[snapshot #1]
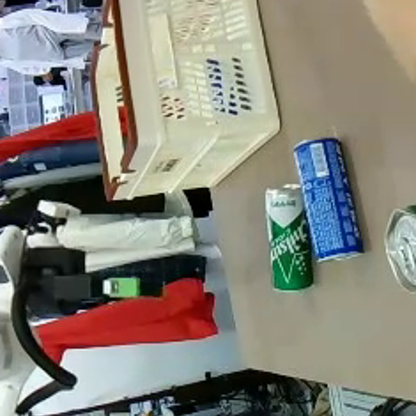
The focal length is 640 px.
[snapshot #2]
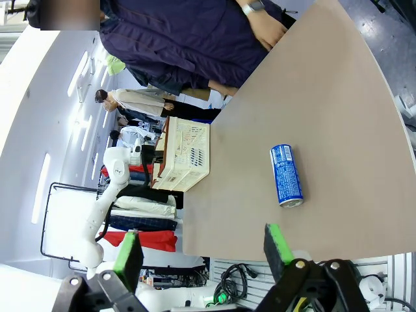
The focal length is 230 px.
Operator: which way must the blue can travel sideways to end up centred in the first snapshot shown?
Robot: left
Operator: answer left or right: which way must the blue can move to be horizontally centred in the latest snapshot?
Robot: left
